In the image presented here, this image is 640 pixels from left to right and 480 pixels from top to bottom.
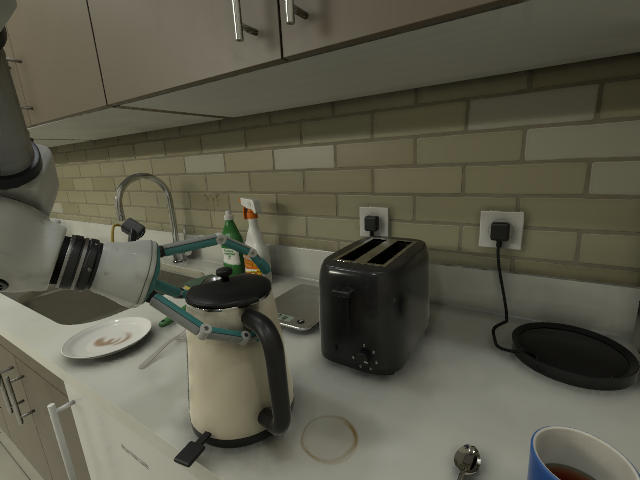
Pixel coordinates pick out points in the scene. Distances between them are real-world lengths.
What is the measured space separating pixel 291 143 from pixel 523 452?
0.857 meters

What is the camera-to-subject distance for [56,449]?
1.012 m

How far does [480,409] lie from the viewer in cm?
48.2

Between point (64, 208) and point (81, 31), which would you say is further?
point (64, 208)

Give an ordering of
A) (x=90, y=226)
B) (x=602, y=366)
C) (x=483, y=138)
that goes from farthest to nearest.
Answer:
(x=90, y=226) > (x=483, y=138) > (x=602, y=366)

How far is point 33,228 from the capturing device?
0.319 m

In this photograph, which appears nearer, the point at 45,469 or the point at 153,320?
the point at 153,320

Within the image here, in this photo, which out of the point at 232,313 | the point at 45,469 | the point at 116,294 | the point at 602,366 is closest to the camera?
the point at 116,294

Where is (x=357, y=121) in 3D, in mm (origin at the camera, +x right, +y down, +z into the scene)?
(97, -307, 843)

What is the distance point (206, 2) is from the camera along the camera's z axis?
53.8 cm

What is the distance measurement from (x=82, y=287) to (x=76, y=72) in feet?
2.418

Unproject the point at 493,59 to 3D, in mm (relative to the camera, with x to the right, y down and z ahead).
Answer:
(293, -304, 549)

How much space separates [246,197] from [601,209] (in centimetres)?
86.5

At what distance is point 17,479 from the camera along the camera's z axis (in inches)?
55.34

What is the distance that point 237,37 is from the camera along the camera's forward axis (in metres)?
0.468

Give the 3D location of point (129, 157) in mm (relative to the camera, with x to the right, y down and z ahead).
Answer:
(-844, -365, 1441)

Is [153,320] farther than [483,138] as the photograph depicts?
Yes

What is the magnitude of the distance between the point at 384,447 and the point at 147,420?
0.354 meters

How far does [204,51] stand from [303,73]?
17.5 cm

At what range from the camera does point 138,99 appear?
2.353 ft

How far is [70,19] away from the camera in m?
0.763

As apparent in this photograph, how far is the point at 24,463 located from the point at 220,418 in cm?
178.9

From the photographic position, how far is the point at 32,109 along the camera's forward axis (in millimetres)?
976
